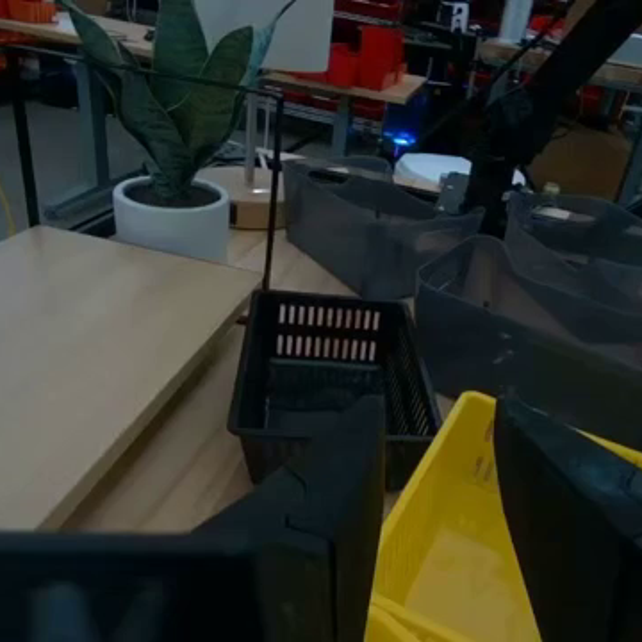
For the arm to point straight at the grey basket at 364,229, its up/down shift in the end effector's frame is 41 millimeters down.
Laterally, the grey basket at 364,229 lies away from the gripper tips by 40 millimeters left.
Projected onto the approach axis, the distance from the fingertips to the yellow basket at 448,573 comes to 142 millimeters.
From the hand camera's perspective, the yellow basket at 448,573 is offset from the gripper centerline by 168 millimeters down.
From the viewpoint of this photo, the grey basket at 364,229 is 532 millimeters away.
